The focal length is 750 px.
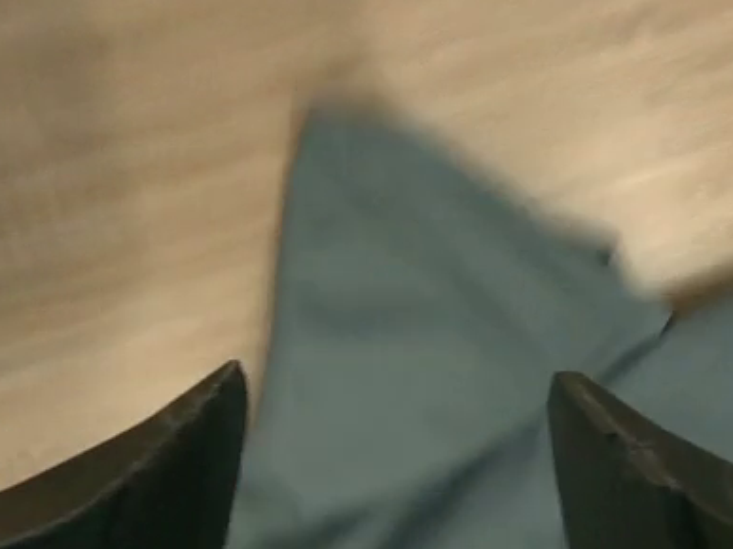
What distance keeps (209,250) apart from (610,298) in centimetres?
15.0

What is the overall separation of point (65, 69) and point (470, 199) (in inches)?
5.57

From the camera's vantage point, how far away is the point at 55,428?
27.5cm

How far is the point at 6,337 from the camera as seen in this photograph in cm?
26.6

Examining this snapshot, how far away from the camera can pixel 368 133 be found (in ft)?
0.841

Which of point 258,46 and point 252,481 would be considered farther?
point 252,481

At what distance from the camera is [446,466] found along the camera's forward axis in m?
0.291

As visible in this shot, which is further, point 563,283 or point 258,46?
point 563,283

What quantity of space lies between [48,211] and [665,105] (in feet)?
0.722

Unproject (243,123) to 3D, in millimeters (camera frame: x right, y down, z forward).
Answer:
(-41, -51, 255)

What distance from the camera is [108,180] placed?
256 millimetres

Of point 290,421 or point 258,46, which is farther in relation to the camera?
point 290,421

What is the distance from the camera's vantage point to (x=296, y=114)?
0.255m

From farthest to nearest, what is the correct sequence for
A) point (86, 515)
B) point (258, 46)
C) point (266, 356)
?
1. point (266, 356)
2. point (258, 46)
3. point (86, 515)

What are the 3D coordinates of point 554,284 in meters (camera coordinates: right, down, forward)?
(0.071, 0.004, 0.277)

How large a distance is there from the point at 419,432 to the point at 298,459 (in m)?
0.047

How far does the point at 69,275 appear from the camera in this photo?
0.263 m

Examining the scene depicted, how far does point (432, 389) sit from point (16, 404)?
15.0 centimetres

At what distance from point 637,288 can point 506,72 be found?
0.097 metres

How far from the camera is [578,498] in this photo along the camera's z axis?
12.1 centimetres

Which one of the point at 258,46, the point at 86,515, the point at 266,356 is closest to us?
the point at 86,515

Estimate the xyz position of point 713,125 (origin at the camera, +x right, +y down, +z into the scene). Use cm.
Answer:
(12.9, -5.6, 26.9)

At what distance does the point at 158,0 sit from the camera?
24.5cm
